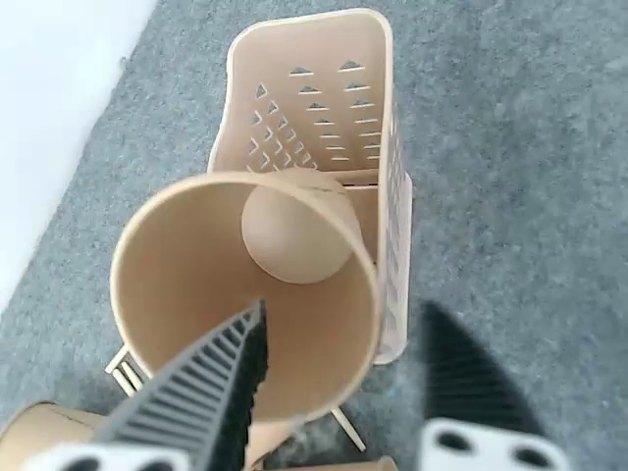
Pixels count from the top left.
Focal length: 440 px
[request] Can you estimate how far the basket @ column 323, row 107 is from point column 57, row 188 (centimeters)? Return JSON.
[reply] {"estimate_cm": 31.5}
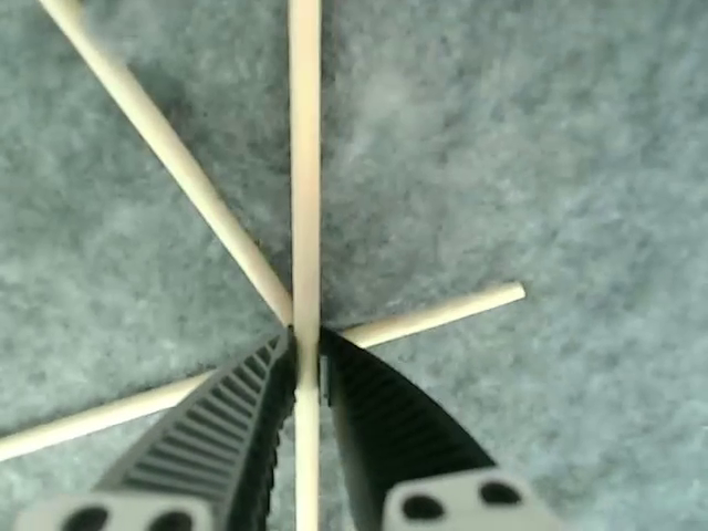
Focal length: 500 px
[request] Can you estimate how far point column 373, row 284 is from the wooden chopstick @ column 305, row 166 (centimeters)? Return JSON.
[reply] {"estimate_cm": 3.4}
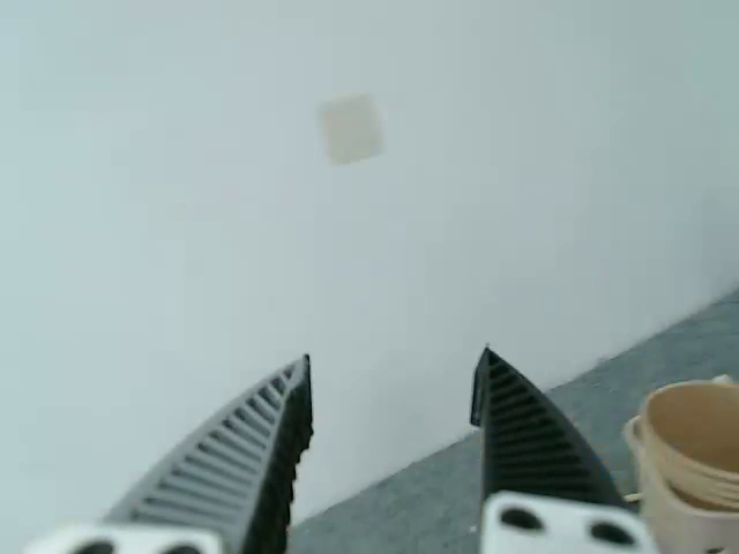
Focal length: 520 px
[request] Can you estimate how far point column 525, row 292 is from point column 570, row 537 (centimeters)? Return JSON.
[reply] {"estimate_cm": 58.4}
